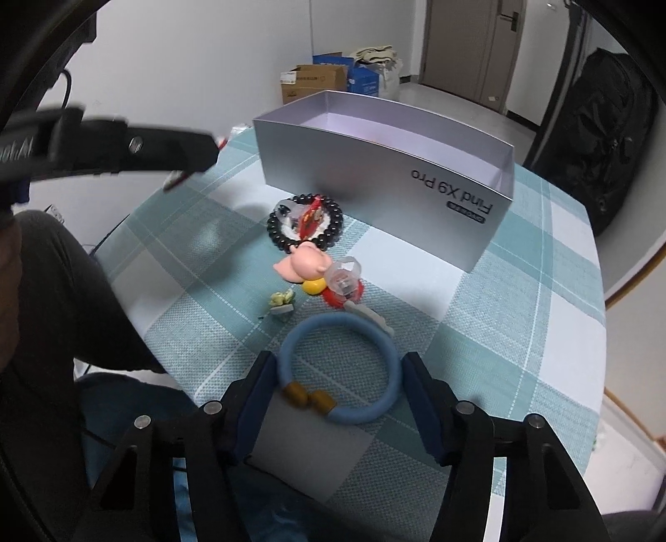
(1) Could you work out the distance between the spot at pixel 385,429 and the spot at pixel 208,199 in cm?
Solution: 21.2
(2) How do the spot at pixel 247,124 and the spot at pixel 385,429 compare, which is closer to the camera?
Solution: spot at pixel 385,429
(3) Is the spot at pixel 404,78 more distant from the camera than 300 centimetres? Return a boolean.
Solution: false
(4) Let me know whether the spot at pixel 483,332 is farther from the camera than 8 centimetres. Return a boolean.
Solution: true
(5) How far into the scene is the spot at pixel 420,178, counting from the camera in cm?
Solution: 12.2
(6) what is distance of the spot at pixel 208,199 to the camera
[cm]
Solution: 19.0
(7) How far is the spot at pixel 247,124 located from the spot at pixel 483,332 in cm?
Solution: 111.6
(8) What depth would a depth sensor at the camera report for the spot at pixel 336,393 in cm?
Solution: 11.2
